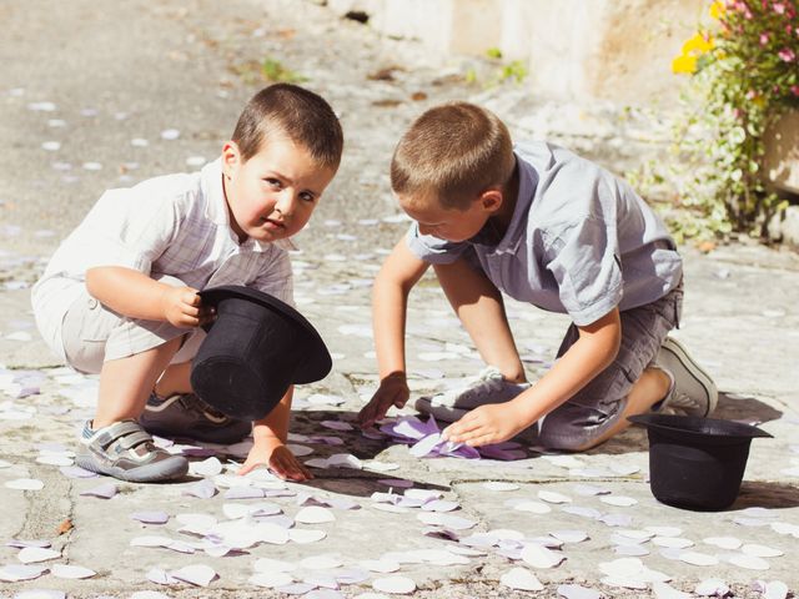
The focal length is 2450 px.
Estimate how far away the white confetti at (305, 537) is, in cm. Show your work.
Endpoints: (288, 536), (326, 536)
True size ≈ 7.5 cm
Apparent size = 326 - 288 = 38 px
Distance = focal length × true size / apparent size = 2450 × 7.5 / 38 = 483.6 cm
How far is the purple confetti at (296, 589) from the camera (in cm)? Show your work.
Endpoints: (277, 588), (314, 588)
True size ≈ 6.7 cm
Apparent size = 314 - 277 = 37 px
Distance = focal length × true size / apparent size = 2450 × 6.7 / 37 = 443.6 cm
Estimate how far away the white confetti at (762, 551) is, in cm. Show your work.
Endpoints: (741, 548), (783, 554)
True size ≈ 8.7 cm
Apparent size = √((783 - 741)² + (554 - 548)²) = 42 px
Distance = focal length × true size / apparent size = 2450 × 8.7 / 42 = 507.5 cm
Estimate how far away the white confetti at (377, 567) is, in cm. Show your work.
Endpoints: (360, 565), (400, 565)
True size ≈ 7.6 cm
Apparent size = 400 - 360 = 40 px
Distance = focal length × true size / apparent size = 2450 × 7.6 / 40 = 465.5 cm
